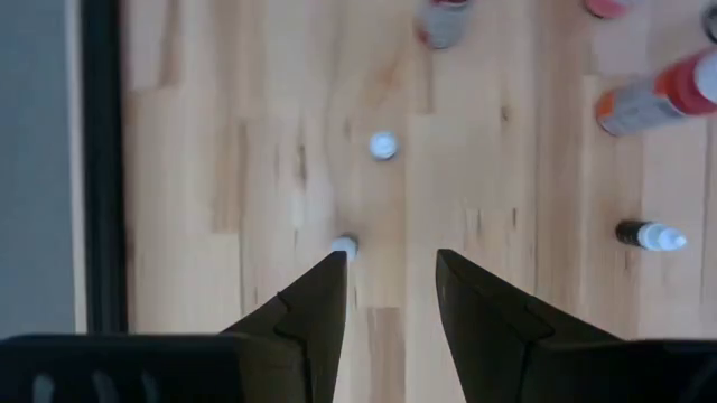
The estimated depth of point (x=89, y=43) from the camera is 28.3 cm.
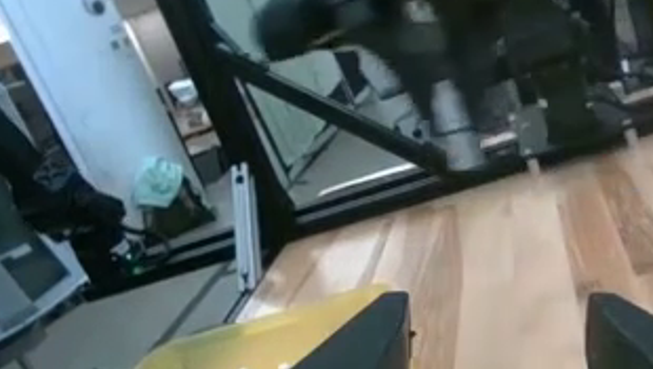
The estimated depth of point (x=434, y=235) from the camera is 66.0 cm.
